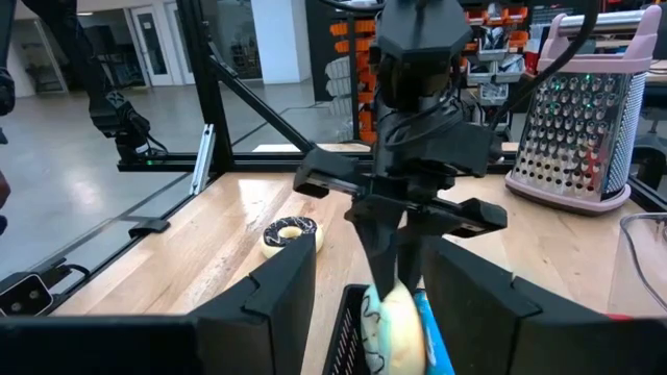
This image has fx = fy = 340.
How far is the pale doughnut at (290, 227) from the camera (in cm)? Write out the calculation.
Physical size ≈ 7.9 cm
Edges: (261, 239), (322, 231)
Apparent size = √((322 - 261)² + (239 - 231)²) = 62 px
Depth = focal length × physical size / apparent size = 340 × 7.9 / 62 = 43.3 cm
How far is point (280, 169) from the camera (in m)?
0.713
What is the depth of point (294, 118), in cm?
385.9
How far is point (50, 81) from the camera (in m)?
4.654
